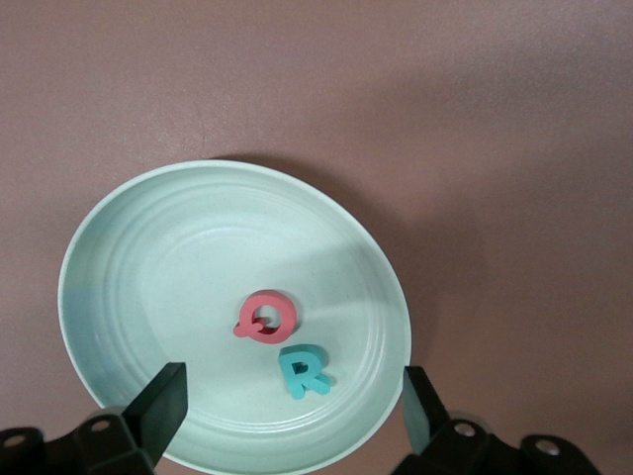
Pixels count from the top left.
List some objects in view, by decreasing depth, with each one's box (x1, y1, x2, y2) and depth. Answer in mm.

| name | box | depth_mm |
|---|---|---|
| teal letter R | [278, 344, 331, 400] | 238 |
| light green plate | [58, 160, 410, 474] | 230 |

